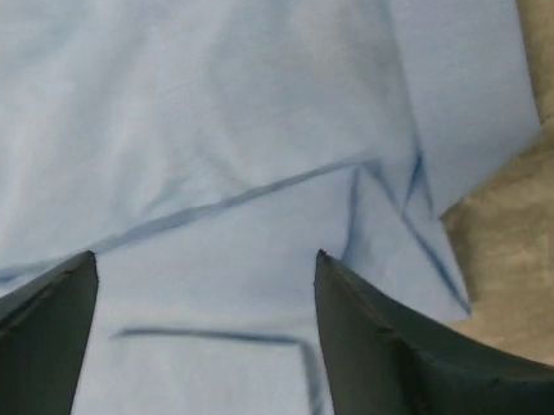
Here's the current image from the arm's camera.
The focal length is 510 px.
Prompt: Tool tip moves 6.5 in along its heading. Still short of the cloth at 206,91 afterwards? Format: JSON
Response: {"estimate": false}

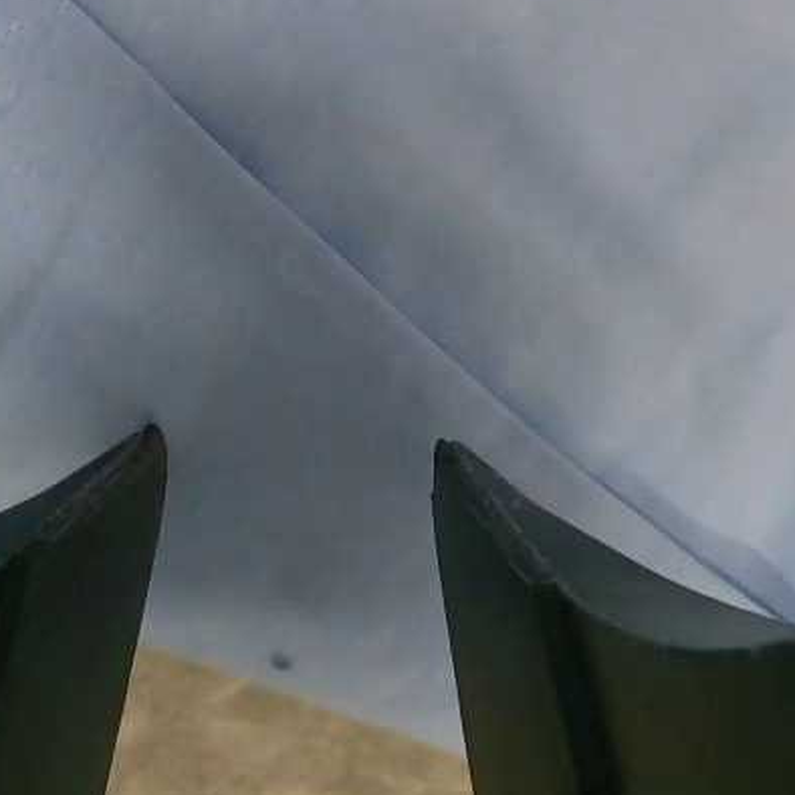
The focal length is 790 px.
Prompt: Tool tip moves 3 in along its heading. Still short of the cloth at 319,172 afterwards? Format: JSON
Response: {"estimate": false}

